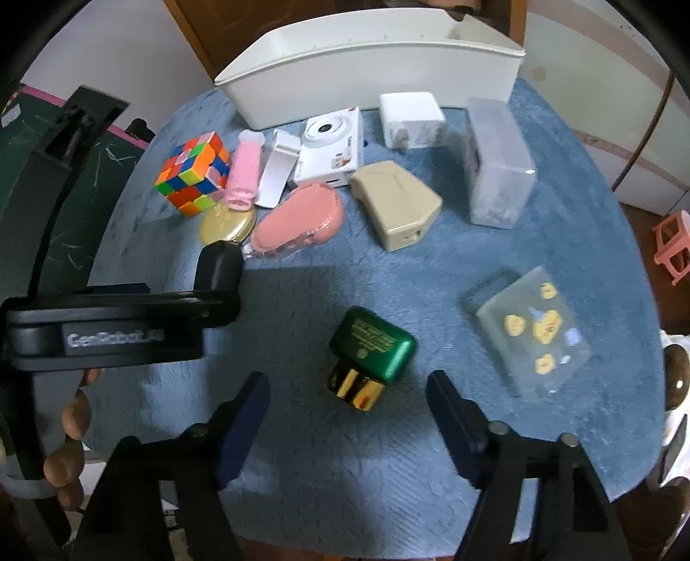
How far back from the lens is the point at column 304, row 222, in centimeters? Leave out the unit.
16.7
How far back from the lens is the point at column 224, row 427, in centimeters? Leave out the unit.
7.0
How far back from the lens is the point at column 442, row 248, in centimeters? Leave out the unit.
15.6
